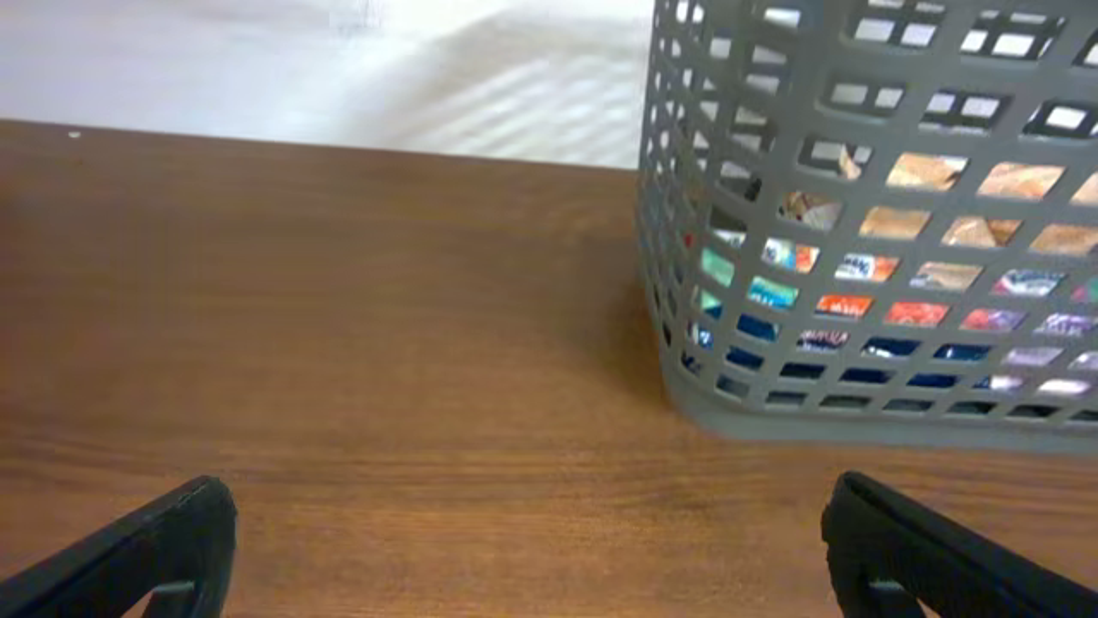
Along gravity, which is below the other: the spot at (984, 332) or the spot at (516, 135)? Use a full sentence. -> The one that's lower is the spot at (516, 135).
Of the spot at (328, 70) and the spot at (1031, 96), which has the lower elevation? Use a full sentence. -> Of the spot at (328, 70) and the spot at (1031, 96), the spot at (328, 70) is lower.
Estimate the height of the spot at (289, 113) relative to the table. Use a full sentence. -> Measured up from the table, the spot at (289, 113) is at 3.1cm.
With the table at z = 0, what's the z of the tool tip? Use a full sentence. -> To bring its tips level with the table, the hand must descend 17.5cm.
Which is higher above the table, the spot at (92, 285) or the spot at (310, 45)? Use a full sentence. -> Of the spot at (92, 285) and the spot at (310, 45), the spot at (310, 45) is higher.
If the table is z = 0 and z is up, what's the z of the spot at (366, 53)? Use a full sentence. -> Measured up from the table, the spot at (366, 53) is at 9.7cm.
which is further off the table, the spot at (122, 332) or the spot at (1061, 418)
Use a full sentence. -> The one that's higher is the spot at (1061, 418).
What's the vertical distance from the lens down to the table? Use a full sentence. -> The lens's height over the table is 26.0cm.
